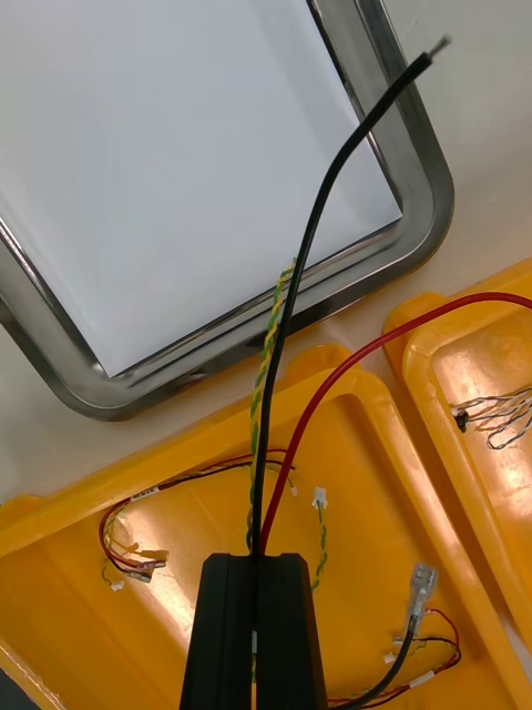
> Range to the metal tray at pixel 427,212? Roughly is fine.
23 cm
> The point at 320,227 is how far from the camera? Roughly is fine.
26 cm
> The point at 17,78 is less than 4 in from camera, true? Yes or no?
no
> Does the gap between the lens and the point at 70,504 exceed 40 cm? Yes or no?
no
